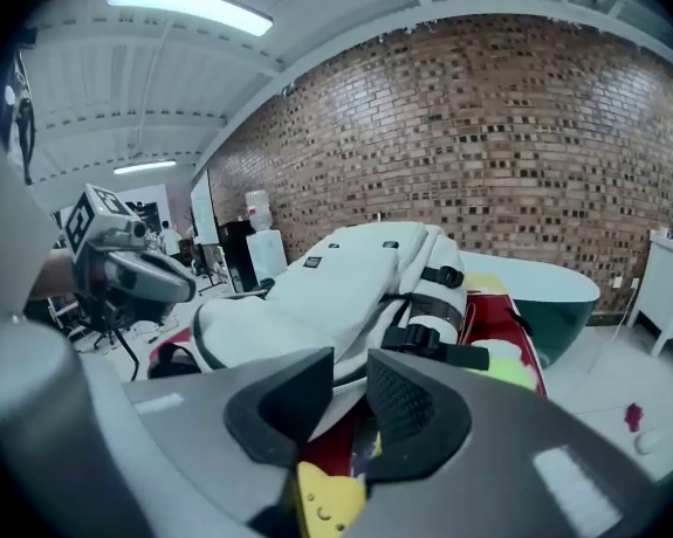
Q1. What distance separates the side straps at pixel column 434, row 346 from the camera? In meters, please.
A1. 0.140

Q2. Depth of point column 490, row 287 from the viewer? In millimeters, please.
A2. 295

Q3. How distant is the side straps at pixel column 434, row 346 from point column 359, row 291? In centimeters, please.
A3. 11.2

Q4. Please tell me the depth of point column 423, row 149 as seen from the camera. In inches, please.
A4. 39.0

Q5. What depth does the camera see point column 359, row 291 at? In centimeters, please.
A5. 22.6

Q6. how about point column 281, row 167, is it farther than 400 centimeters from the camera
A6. Nope.

